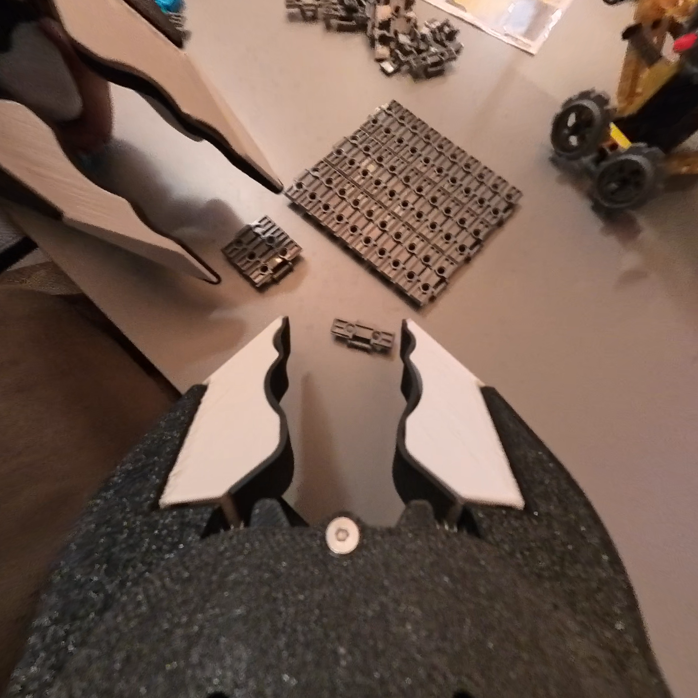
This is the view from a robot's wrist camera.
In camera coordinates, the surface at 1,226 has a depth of 0.26 metres.
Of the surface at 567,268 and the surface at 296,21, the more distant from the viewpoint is the surface at 296,21.
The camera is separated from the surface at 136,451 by 0.07 metres.
